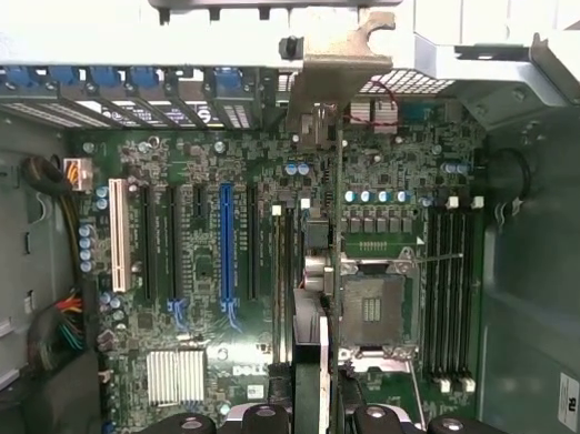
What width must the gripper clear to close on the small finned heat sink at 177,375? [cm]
~4.5cm
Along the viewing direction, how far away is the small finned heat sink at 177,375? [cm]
~35.0cm
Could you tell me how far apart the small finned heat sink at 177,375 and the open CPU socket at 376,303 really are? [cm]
~17.0cm
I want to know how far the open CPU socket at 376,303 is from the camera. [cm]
~35.3cm
